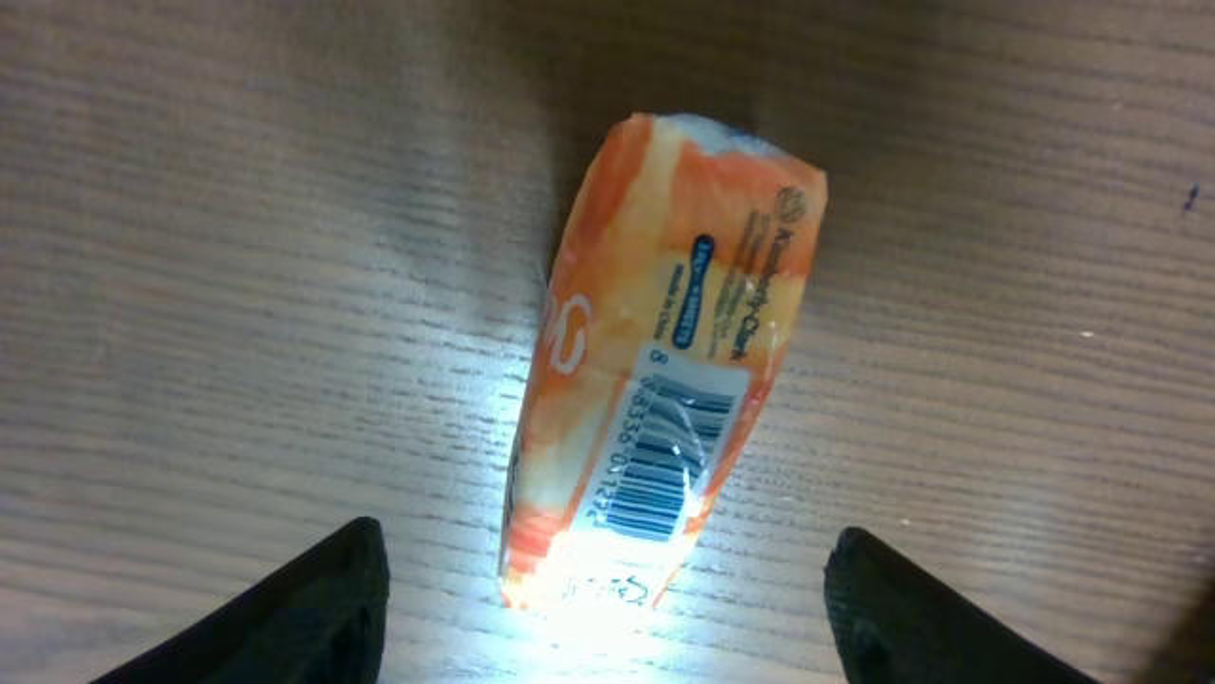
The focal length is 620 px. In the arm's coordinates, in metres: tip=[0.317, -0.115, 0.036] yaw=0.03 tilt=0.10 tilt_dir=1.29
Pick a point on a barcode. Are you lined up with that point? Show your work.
Barcode: at (665, 456)
Going straight down, the gripper lands at: (605, 560)
Gap right in the picture ~ 0.008 m
Gap up in the picture ~ 0.021 m
Picture right, in the arm's axes = (cos(yaw), sin(yaw)) = (cos(0.03), sin(0.03)) = (1.000, 0.030)
Picture up, in the arm's axes = (-sin(yaw), cos(yaw)) = (-0.030, 1.000)
Move = gap right * picture right + gap up * picture up = 0.008 * (1.000, 0.030) + 0.021 * (-0.030, 1.000) = (0.007, 0.021) m
Target = tip + move = (0.317, -0.115) + (0.007, 0.021) = (0.324, -0.094) m
Distance to move = sqrt(0.007**2 + 0.021**2) = 0.022 m
Lined up (within 0.02 m)? 0.022 >= 0.02, so no
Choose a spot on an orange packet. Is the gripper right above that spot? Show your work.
Orange packet: at (655, 361)
Going straight down, the gripper lands at: (605, 560)
Gap right in the picture ~ 0.006 m
Gap up in the picture ~ 0.035 m
Picture right, in the arm's axes = (cos(yaw), sin(yaw)) = (cos(0.03), sin(0.03)) = (1.000, 0.030)
Picture up, in the arm's axes = (-sin(yaw), cos(yaw)) = (-0.030, 1.000)
Move = gap right * picture right + gap up * picture up = 0.006 * (1.000, 0.030) + 0.035 * (-0.030, 1.000) = (0.005, 0.035) m
Target = tip + move = (0.317, -0.115) + (0.005, 0.035) = (0.322, -0.080) m
Distance to move = sqrt(0.005**2 + 0.035**2) = 0.035 m
Lined up (within 0.02 m)? 0.035 >= 0.02, so no
